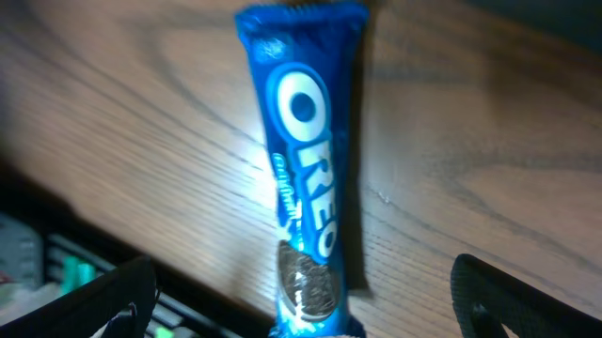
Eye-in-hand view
[request] Approach-axis distance from fingertips to the Oreo packet, please. Answer in cm. A rough figure will do. Reply in plain English.
[reply] Looks like 6 cm.
[request] am I lined up on the Oreo packet to within 3 cm
Reply YES or NO.
[reply] NO
